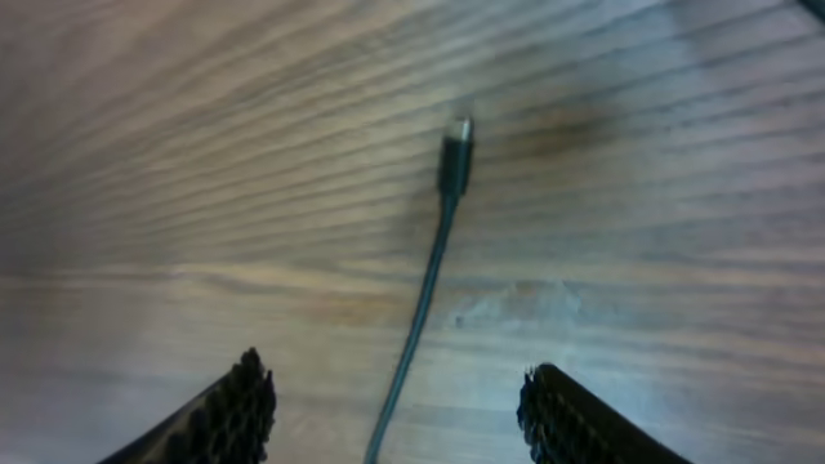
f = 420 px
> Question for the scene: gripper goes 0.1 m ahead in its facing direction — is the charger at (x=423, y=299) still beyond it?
no
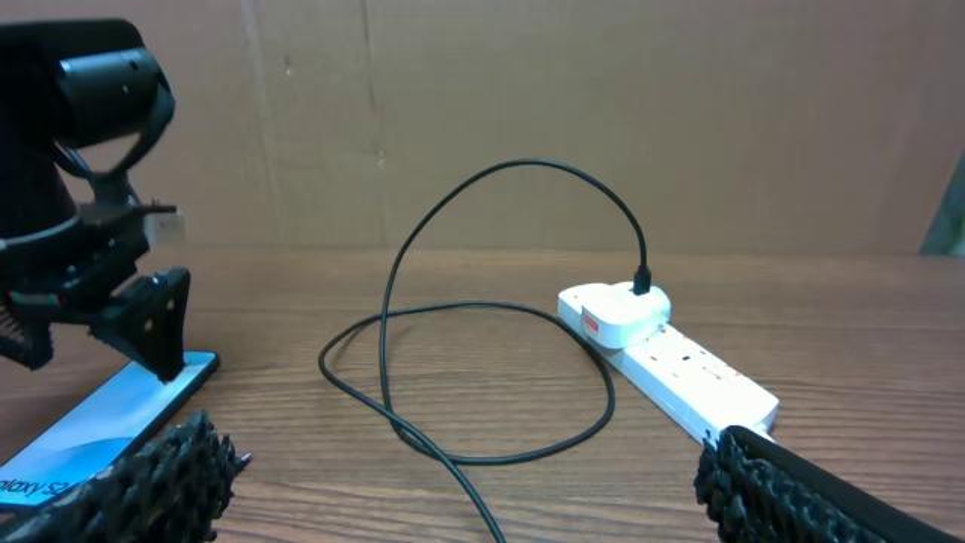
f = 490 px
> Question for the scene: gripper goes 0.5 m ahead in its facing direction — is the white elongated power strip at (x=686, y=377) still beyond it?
no
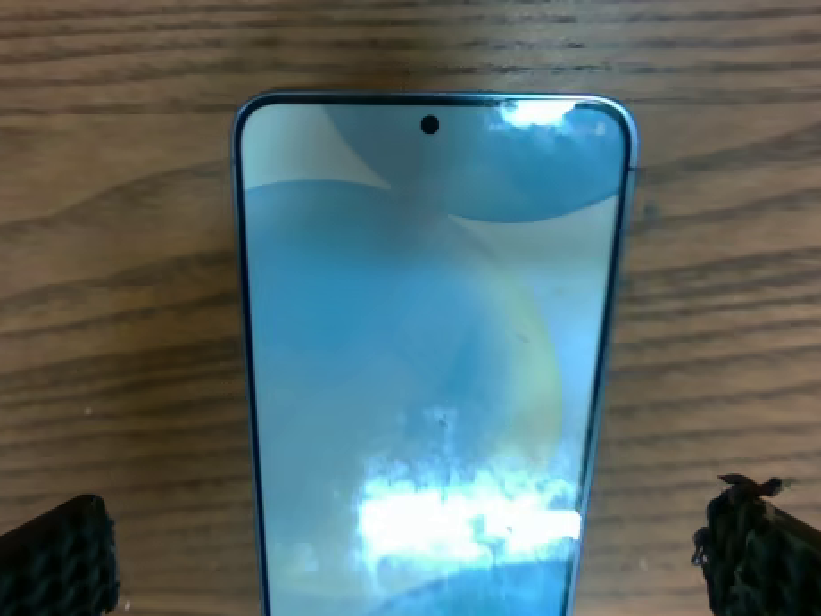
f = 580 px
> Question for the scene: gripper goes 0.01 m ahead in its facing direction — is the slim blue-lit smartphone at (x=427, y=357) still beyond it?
yes
